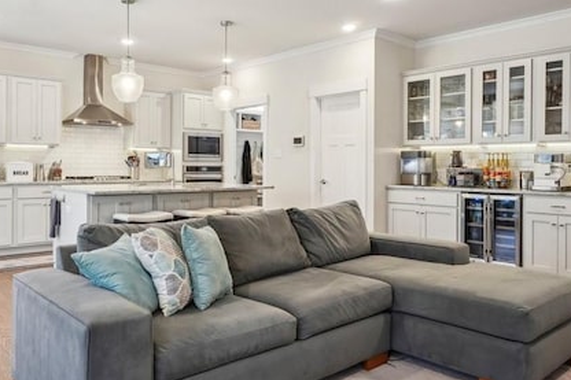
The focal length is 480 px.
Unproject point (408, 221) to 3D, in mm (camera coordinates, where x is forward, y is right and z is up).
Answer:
(5861, 1420, -362)

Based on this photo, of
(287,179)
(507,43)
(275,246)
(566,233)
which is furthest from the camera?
(287,179)

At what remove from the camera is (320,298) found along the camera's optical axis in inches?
102

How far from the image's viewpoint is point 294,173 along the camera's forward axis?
6792 mm

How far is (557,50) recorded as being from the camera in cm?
496

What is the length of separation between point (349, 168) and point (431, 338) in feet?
11.7

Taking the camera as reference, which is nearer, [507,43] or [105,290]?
[105,290]

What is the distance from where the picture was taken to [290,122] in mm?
6815

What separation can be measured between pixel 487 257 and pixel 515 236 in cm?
35

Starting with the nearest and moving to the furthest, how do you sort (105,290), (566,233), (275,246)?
(105,290), (275,246), (566,233)

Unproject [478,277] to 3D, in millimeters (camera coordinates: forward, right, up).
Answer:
(2945, 1102, -503)

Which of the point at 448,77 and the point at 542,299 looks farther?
the point at 448,77

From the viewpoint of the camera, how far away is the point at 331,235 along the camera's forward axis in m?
3.49

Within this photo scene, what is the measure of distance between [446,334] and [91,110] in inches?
219

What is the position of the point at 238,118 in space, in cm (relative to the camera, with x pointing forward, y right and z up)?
(800, -80, 120)

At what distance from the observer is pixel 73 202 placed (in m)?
4.58

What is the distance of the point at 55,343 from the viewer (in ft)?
6.04

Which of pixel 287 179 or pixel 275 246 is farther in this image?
pixel 287 179

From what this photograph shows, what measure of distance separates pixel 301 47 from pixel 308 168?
165cm

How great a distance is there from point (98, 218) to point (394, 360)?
2.81 metres

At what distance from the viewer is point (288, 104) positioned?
6826 millimetres

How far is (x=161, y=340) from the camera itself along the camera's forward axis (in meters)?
1.93

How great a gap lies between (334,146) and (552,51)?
8.36 ft
